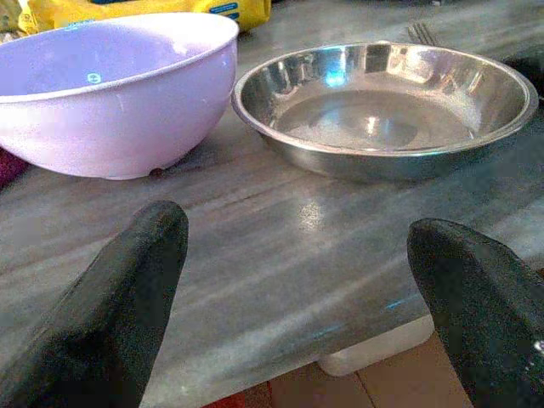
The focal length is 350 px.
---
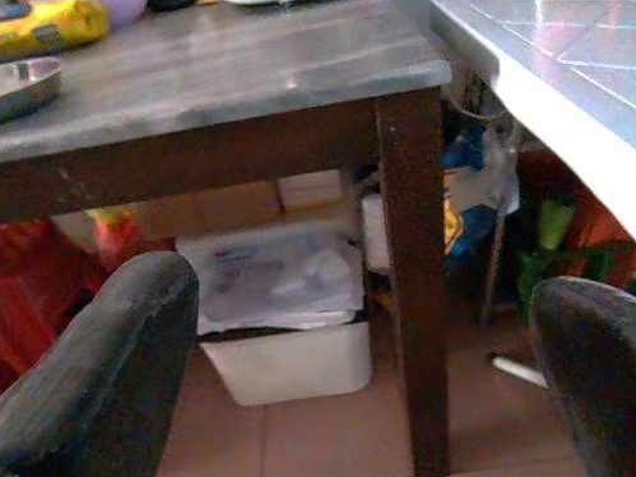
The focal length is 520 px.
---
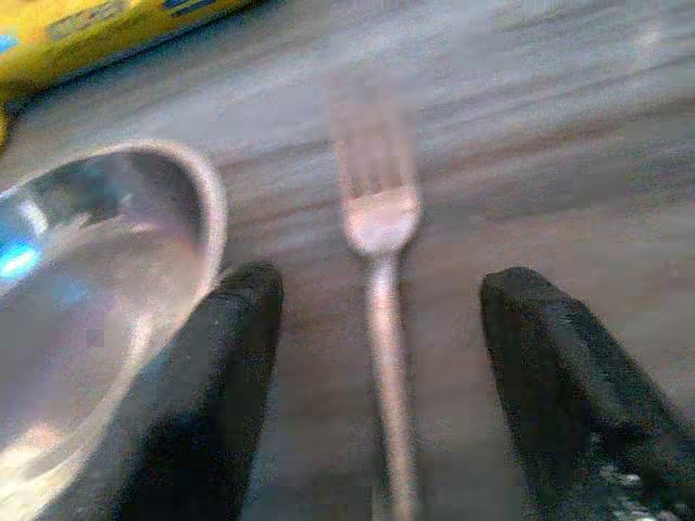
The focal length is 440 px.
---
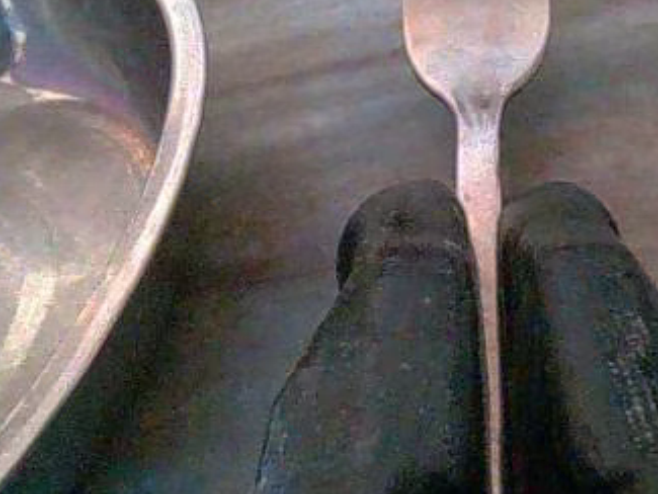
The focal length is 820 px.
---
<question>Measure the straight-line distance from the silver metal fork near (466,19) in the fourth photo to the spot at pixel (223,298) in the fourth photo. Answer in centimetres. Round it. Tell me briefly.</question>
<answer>Around 6 cm.</answer>
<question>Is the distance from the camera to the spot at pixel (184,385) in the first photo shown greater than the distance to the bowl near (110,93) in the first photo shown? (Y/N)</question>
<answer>N</answer>
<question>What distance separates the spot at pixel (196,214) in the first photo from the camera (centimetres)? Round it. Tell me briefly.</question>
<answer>Maybe 17 cm.</answer>
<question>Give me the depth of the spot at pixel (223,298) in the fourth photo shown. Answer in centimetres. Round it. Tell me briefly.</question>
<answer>Maybe 13 cm.</answer>
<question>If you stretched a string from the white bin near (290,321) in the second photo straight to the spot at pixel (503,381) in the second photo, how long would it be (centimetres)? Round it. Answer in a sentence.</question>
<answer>They're about 46 cm apart.</answer>
